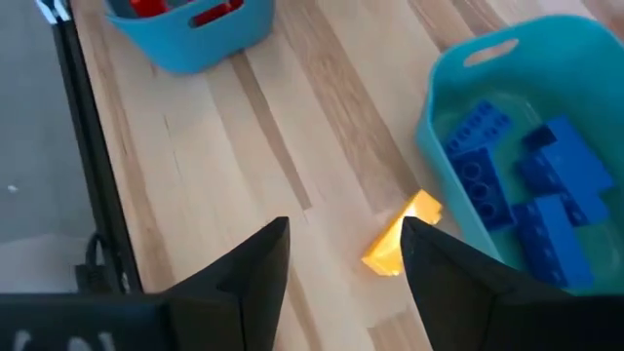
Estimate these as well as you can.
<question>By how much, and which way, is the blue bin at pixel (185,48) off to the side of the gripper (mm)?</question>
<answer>Left by 119 mm.</answer>
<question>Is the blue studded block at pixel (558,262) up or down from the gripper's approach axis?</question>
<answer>Down.</answer>
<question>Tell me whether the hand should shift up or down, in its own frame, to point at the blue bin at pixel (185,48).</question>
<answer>Up.</answer>
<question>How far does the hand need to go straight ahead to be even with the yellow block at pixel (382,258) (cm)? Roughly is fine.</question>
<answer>About 9 cm.</answer>
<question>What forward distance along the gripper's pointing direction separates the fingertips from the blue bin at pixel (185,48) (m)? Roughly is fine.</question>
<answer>About 0.18 m.</answer>
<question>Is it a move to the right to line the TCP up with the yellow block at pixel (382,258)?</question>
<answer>Yes.</answer>
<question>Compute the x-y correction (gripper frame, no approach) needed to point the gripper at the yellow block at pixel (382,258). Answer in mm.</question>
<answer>Right by 36 mm, down by 76 mm.</answer>
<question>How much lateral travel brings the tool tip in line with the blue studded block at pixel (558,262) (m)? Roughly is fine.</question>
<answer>Right by 0.15 m.</answer>
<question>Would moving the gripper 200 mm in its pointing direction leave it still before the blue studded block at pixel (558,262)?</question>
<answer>No.</answer>
